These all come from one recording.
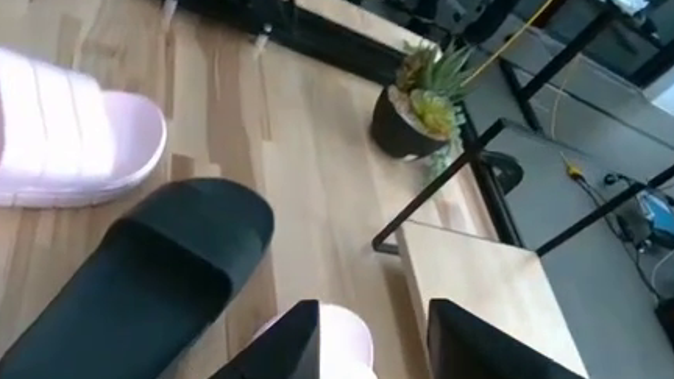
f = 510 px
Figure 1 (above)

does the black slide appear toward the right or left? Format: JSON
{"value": "left"}
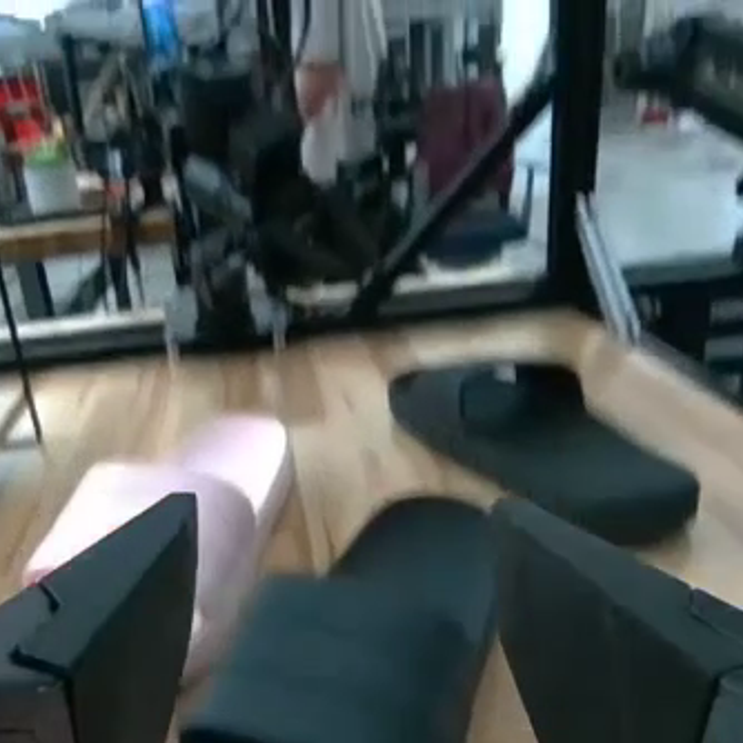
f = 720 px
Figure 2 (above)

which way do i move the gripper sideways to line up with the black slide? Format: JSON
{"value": "right"}
